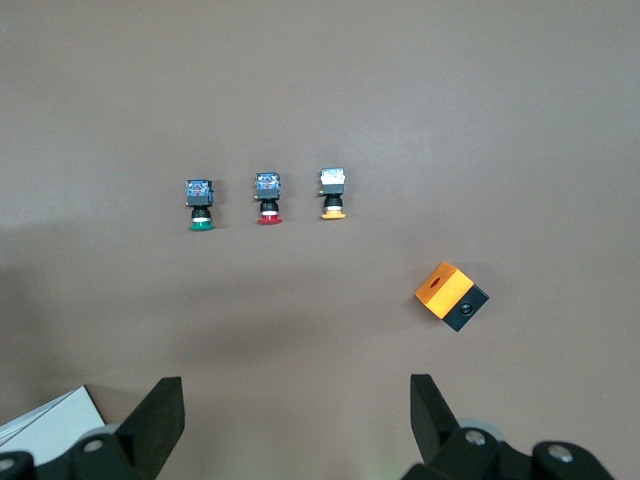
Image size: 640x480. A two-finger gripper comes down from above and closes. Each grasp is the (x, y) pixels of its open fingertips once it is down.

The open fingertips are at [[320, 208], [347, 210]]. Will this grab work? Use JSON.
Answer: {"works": true}

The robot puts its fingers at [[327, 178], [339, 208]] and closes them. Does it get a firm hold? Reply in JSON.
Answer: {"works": false, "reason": "too_narrow"}

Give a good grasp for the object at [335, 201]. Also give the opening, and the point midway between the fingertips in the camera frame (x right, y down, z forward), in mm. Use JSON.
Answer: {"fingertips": [[317, 193], [349, 193]], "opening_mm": 51, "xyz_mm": [17, -77, 620]}

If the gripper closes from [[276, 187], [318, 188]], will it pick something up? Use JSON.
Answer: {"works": false, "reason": "finger_hits_object"}

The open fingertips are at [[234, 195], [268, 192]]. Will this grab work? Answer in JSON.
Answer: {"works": false, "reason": "finger_hits_object"}

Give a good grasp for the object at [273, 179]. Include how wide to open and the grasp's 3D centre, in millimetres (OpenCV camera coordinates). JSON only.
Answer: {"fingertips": [[252, 198], [287, 198]], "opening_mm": 56, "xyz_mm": [-85, -69, 623]}

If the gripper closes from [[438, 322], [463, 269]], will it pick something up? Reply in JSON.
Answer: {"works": true}

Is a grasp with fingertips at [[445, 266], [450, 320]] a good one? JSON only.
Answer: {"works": false, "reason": "finger_hits_object"}

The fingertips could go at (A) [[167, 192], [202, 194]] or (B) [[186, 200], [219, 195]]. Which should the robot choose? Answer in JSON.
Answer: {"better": "B", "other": "finger_hits_object"}

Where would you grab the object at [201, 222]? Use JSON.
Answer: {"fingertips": [[203, 176], [203, 232]]}

